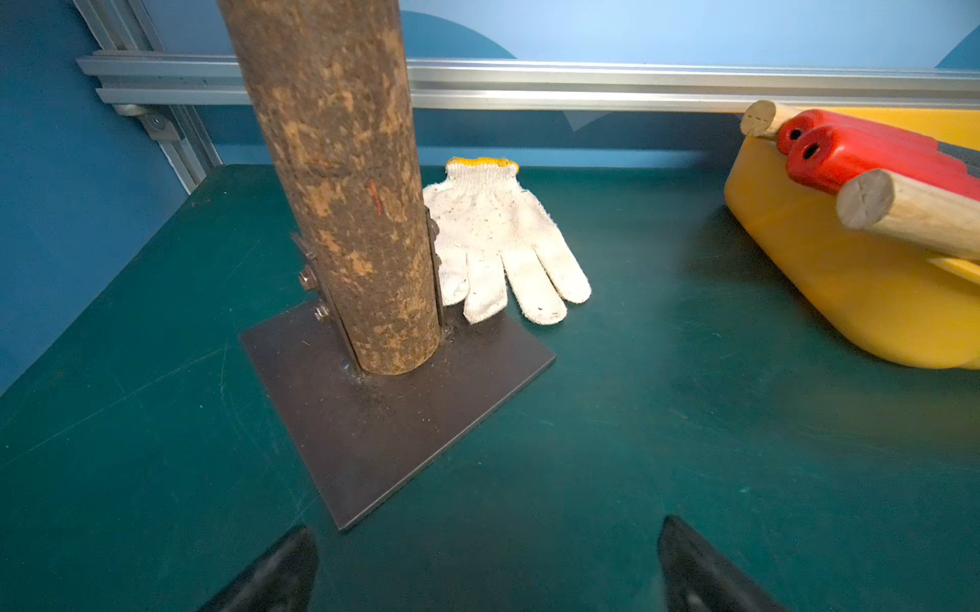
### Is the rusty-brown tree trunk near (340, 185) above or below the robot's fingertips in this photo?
The rusty-brown tree trunk near (340, 185) appears above the robot's fingertips in the photo.

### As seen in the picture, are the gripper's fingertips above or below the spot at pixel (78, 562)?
In the picture, the gripper's fingertips are above the spot at pixel (78, 562).

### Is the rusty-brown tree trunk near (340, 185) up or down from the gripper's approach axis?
It's up.

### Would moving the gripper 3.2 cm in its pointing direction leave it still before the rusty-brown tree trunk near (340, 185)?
yes

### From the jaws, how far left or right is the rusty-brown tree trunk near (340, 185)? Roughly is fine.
It comes to 2 in left.

